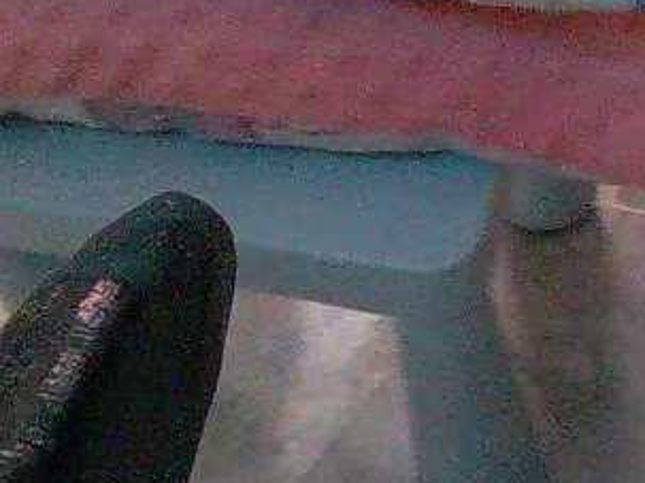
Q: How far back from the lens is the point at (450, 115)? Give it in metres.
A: 0.309
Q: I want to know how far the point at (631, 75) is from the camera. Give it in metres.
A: 0.291
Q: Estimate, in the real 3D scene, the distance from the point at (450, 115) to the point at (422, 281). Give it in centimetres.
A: 7.7
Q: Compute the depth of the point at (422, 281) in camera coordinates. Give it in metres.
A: 0.355
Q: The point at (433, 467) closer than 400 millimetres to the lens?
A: No
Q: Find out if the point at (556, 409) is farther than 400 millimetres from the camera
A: Yes
